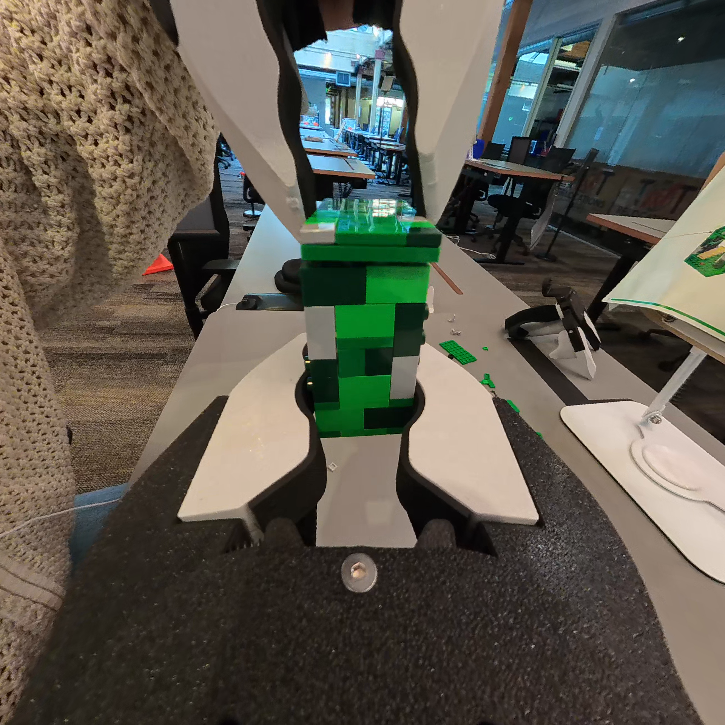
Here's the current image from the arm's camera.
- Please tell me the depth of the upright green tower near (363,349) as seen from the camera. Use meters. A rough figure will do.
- roughly 0.09 meters
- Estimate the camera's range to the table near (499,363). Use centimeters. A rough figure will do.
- roughly 53 centimeters
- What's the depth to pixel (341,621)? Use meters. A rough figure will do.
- roughly 0.04 meters
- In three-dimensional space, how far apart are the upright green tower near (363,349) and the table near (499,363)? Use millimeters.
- roughly 506 millimeters
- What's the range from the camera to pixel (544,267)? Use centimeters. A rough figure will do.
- roughly 327 centimeters
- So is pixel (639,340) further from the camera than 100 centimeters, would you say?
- yes
